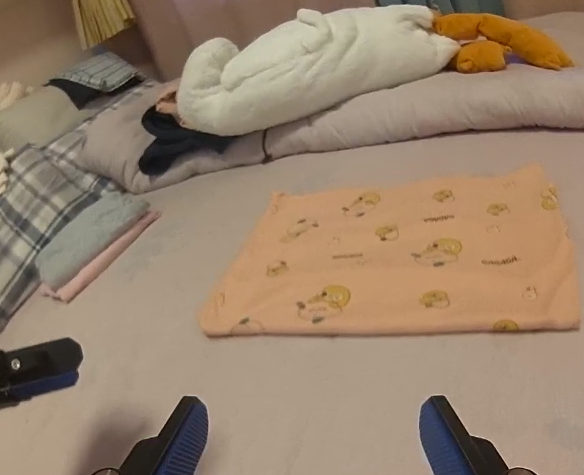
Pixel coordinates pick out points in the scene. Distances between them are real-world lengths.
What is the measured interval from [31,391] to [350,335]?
0.257m

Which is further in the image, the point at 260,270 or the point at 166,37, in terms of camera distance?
the point at 166,37

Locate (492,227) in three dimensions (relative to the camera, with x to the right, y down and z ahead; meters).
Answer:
(0.188, -0.016, 0.328)

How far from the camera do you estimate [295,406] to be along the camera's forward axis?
26.0 cm

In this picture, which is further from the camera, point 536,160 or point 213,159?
point 213,159

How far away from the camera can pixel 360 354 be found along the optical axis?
0.919 feet

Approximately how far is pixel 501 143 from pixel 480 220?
0.703ft

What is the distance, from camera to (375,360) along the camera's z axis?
0.270 m

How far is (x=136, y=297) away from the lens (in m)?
0.502

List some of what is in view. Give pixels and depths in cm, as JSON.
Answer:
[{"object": "white plush toy", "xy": [320, 61], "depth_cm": 60.0}, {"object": "rolled lilac duvet", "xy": [507, 117], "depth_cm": 48.4}]

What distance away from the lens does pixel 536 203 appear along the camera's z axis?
1.052 feet

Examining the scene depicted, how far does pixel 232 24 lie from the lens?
1.354 metres

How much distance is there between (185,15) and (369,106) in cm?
118.4

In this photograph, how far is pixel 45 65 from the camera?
1.273m

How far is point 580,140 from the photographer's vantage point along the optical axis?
0.415 meters

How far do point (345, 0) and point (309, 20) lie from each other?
0.730 meters

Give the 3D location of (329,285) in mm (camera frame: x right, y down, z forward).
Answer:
(34, 44, 347)

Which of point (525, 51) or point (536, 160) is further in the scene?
point (525, 51)
